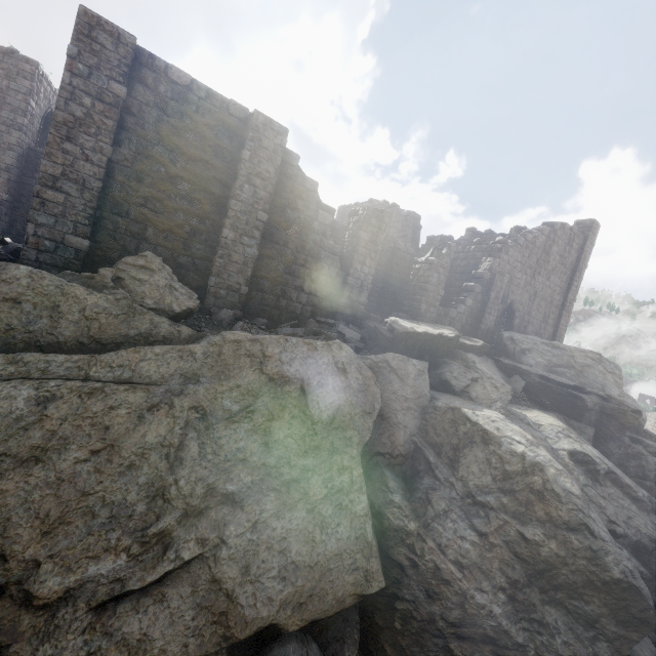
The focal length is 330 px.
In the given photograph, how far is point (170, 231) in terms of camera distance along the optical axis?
10.4 meters

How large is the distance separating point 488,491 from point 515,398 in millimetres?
8002

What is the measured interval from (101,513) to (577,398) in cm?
1742

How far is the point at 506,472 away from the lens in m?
8.20

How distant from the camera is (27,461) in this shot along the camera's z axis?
5.77m

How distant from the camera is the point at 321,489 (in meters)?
7.40

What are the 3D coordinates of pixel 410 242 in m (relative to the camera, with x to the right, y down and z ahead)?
(7.04, -7.30, 27.97)

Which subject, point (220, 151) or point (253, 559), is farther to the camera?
point (220, 151)

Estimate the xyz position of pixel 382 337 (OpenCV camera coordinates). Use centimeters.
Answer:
(200, 36, 1199)

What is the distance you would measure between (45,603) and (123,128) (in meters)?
11.0

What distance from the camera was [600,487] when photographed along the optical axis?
10.2 m

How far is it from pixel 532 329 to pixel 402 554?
809 inches

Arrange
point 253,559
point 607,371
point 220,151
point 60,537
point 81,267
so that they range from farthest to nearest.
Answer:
1. point 607,371
2. point 220,151
3. point 81,267
4. point 253,559
5. point 60,537

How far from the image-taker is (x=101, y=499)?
598 cm

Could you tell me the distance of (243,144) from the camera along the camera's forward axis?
1102cm

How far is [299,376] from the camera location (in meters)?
8.24

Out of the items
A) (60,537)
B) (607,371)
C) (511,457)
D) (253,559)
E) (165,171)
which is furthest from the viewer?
(607,371)

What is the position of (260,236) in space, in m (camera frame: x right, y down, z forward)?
(-2.38, -3.25, 11.62)

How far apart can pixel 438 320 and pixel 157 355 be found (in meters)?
14.3

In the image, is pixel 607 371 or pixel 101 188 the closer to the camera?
pixel 101 188

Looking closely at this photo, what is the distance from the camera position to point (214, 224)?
11.1 m

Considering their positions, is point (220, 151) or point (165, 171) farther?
point (220, 151)

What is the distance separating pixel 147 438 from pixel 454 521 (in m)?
7.21
